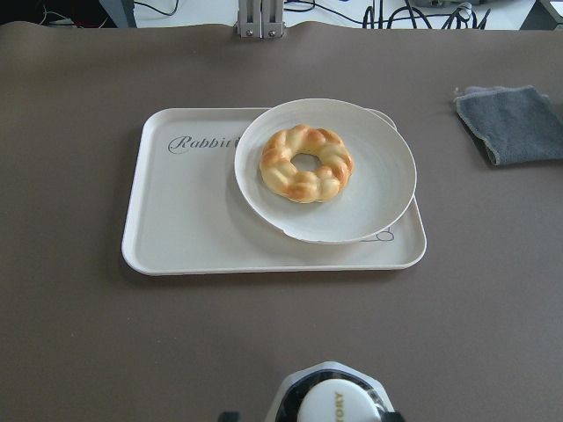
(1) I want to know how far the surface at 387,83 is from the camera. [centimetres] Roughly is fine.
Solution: about 57 cm
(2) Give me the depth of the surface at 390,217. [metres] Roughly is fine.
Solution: about 0.42 m
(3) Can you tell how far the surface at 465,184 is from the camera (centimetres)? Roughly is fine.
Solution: about 48 cm
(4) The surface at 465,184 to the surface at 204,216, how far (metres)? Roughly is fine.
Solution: about 0.30 m
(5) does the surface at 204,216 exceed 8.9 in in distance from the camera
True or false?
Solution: true
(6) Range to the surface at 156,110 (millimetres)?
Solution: about 518 mm
